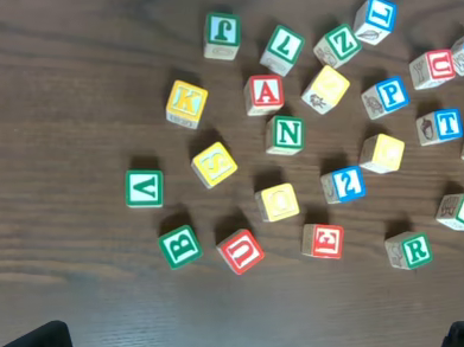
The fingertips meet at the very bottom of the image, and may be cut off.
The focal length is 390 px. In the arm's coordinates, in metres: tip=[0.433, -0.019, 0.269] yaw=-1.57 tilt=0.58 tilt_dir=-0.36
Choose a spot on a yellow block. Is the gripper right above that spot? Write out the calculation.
Yellow block: pixel (213, 162)
Where the gripper would land: (186, 267)
Error right in the picture ≈ 0.018 m
Error up in the picture ≈ 0.094 m
Picture right, in the arm's axes = (cos(yaw), sin(yaw)) = (cos(-1.57), sin(-1.57)) = (0.001, -1.000)
Picture up, in the arm's axes = (-sin(yaw), cos(yaw)) = (1.000, 0.001)
Move = error right × picture right + error up × picture up = 0.018 × (0.001, -1.000) + 0.094 × (1.000, 0.001) = (0.094, -0.018) m
New position = tip + move = (0.433, -0.019) + (0.094, -0.018) = (0.527, -0.037) m
Length of the move = √(0.094² + (-0.018)²) = 0.096 m
Lined up (within 0.02 m)? 0.096 ≥ 0.02, so no
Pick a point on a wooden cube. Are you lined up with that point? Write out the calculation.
Wooden cube: pixel (186, 101)
Where the gripper would land: (186, 267)
Error right in the picture ≈ -0.006 m
Error up in the picture ≈ 0.147 m
Picture right, in the arm's axes = (cos(yaw), sin(yaw)) = (cos(-1.57), sin(-1.57)) = (0.001, -1.000)
Picture up, in the arm's axes = (-sin(yaw), cos(yaw)) = (1.000, 0.001)
Move = error right × picture right + error up × picture up = -0.006 × (0.001, -1.000) + 0.147 × (1.000, 0.001) = (0.147, 0.006) m
New position = tip + move = (0.433, -0.019) + (0.147, 0.006) = (0.580, -0.013) m
Length of the move = √(0.147² + 0.006²) = 0.147 m
Lined up (within 0.02 m)? 0.147 ≥ 0.02, so no
